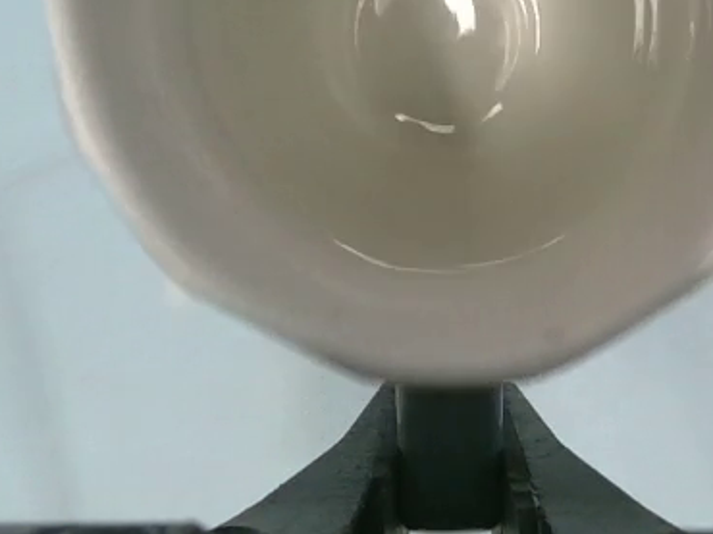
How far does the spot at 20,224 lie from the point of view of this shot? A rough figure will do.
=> 54 centimetres
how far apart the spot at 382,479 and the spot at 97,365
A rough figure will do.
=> 45 centimetres
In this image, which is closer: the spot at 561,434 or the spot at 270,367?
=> the spot at 561,434
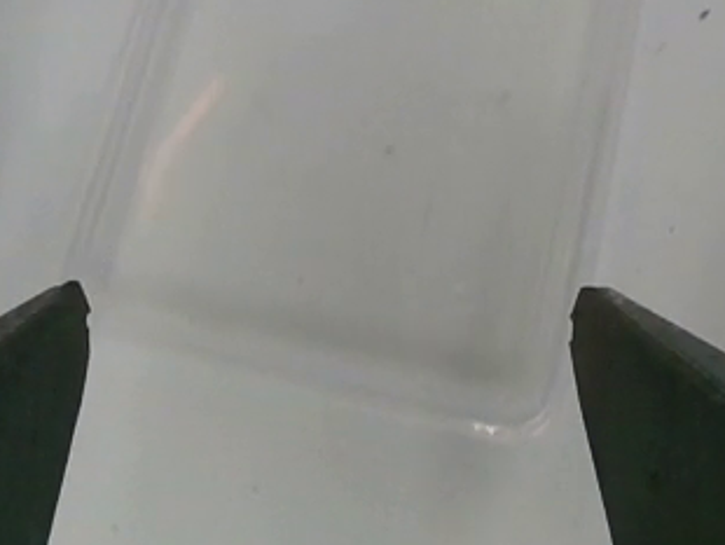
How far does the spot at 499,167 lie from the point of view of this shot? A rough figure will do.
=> 42 centimetres
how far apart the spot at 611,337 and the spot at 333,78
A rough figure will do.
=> 33 centimetres
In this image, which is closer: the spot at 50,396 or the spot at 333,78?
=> the spot at 50,396
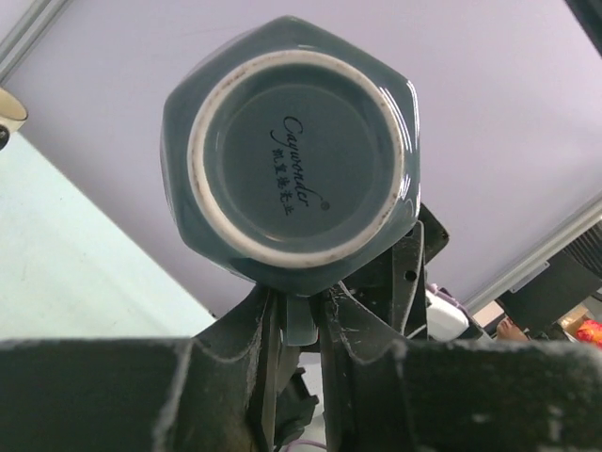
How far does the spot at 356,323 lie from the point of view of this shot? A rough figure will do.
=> 9 centimetres
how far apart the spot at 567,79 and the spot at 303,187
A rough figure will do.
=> 86 centimetres
